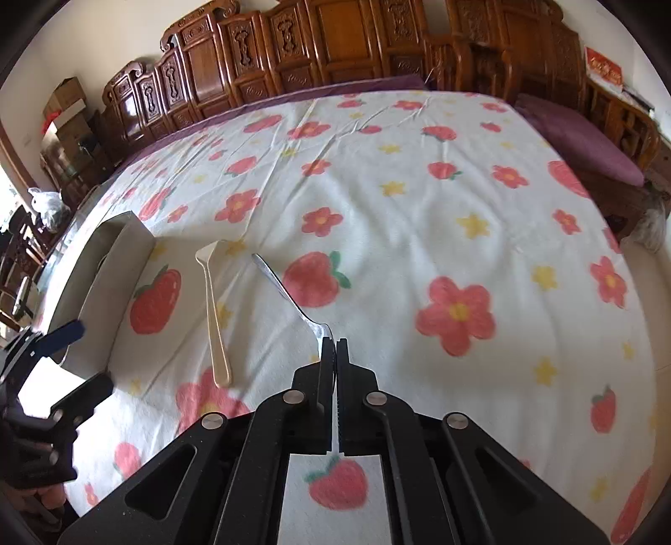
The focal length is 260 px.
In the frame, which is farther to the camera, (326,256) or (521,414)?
(326,256)

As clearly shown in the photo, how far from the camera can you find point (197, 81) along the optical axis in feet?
2.888

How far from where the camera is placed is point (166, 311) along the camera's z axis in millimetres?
205

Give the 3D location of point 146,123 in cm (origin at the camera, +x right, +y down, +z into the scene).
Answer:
(-117.0, -99.6, 105.0)

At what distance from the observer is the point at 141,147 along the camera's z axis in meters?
1.171

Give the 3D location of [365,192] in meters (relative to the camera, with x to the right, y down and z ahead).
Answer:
(0.030, -0.086, 0.234)

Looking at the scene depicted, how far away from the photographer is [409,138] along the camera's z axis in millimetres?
282

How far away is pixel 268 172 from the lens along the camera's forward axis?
0.958 ft

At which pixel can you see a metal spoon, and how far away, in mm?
[285,289], 191 mm

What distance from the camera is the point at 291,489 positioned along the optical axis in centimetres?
11.4

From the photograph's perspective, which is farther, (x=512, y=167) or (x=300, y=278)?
(x=512, y=167)

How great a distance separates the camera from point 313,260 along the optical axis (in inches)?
7.89

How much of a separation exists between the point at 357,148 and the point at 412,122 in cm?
11.1

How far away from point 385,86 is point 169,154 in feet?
2.460

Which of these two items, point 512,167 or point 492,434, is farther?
point 512,167

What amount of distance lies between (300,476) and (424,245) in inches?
7.10

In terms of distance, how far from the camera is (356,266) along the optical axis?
0.190 meters

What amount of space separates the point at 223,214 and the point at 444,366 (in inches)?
10.23
